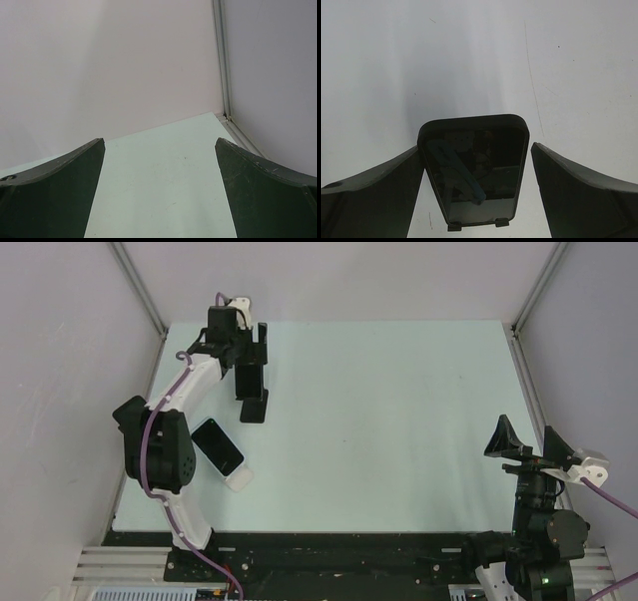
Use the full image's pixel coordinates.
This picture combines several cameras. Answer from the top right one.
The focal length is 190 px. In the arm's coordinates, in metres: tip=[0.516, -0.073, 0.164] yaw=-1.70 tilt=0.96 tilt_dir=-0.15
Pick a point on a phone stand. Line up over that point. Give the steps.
Phone stand: pixel (452, 227)
Where the gripper would land: (478, 143)
Gap right in the image ≈ -0.028 m
Gap up in the image ≈ -0.094 m
Image right, in the arm's axes = (cos(yaw), sin(yaw)) = (cos(-1.70), sin(-1.70)) = (-0.129, -0.992)
Image up, in the arm's axes = (-sin(yaw), cos(yaw)) = (0.992, -0.129)
Move = gap right · image right + gap up · image up = -0.028 · (-0.129, -0.992) + (-0.094) · (0.992, -0.129) = (-0.090, 0.040) m
Goal = tip + move = (0.516, -0.073) + (-0.090, 0.040) = (0.426, -0.033) m
Length of the move = √((-0.090)² + 0.040²) = 0.098 m
Lined up to begin with (within 0.02 m)? 0.098 ≥ 0.02, so no
